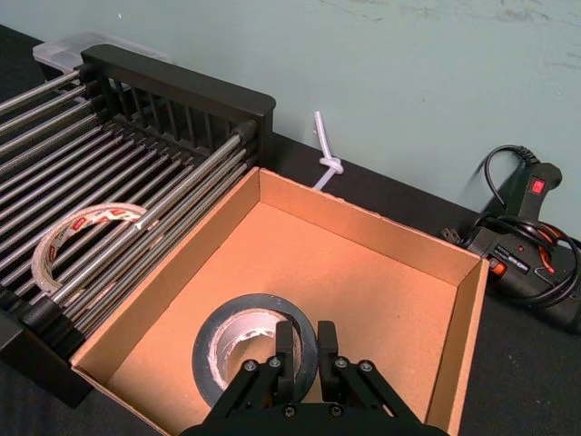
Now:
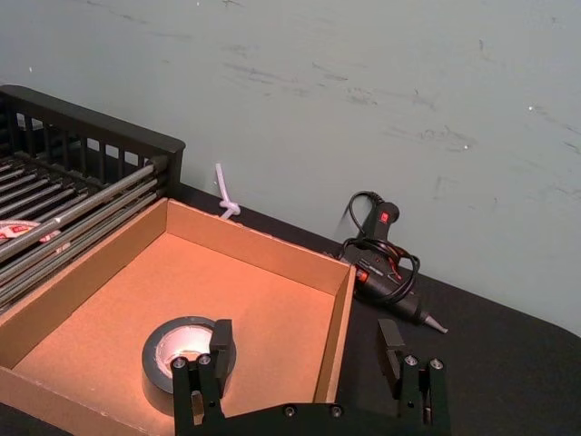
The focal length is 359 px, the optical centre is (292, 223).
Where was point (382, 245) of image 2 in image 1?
[530, 229]
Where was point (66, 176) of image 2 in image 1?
[160, 140]
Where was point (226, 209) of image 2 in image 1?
[327, 167]
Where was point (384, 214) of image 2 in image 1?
[538, 183]
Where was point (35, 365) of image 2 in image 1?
[139, 362]
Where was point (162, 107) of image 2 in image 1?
[250, 47]
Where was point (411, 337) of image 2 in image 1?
[561, 352]
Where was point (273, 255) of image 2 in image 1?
[381, 236]
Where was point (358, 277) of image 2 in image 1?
[491, 269]
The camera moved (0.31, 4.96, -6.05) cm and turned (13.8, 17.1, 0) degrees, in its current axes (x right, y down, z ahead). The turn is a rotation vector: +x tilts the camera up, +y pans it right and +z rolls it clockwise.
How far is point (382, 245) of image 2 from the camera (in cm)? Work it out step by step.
Same point in image 1: (530, 229)
Lens distortion: small
With the camera's turn undone = (530, 229) rotated by (-13.8, -17.1, 0) degrees = (402, 311)
Shift in y = 311 - 245 = 66 px
Pixels from centre = 311 - 223 = 88 px
Depth = (focal length × move down - pixels from centre × move ahead) / shift = (359 × 4.96 - 88 × (-6.05)) / 66 = (1780.64 - (-532.4)) / 66 = 2313.04 / 66 = 35.0 cm
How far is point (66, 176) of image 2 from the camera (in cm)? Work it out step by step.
Same point in image 1: (160, 140)
Lens distortion: small
With the camera's turn undone = (160, 140) rotated by (-13.8, -17.1, 0) degrees = (25, 222)
Shift in y = 222 - 176 = 46 px
Pixels from centre = 222 - 223 = -1 px
Depth = (focal length × move down - pixels from centre × move ahead) / shift = (359 × 4.96 - (-1) × (-6.05)) / 46 = (1780.64 - 6.05) / 46 = 1774.59 / 46 = 38.6 cm
